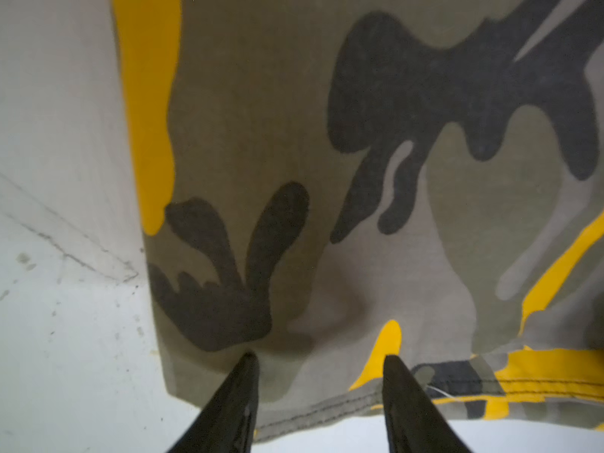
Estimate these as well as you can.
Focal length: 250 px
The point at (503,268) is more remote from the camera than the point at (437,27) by 0.033m.
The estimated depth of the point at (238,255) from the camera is 0.093m.
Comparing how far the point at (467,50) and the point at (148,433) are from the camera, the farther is the point at (148,433).
